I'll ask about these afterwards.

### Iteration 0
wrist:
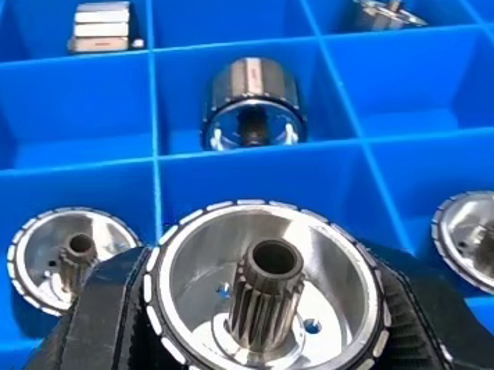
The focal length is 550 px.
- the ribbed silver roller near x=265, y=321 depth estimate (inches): 2.9

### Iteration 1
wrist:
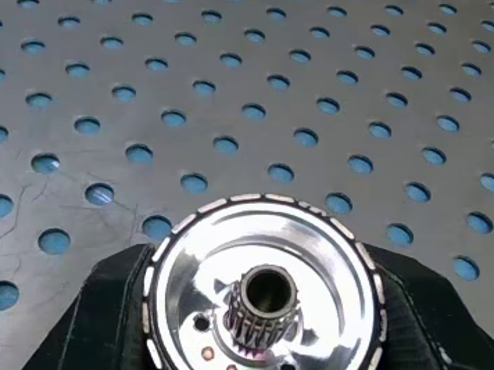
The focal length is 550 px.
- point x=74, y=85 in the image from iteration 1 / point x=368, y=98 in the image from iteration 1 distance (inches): 3.1
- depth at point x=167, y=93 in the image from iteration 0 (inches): 6.9
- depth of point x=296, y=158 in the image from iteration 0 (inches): 5.7
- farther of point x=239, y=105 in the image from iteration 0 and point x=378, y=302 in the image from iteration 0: point x=239, y=105 in the image from iteration 0
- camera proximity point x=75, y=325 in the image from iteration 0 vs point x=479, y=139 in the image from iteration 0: point x=75, y=325 in the image from iteration 0
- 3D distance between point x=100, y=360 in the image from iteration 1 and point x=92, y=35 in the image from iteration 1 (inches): 4.3
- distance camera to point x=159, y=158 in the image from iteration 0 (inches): 5.4
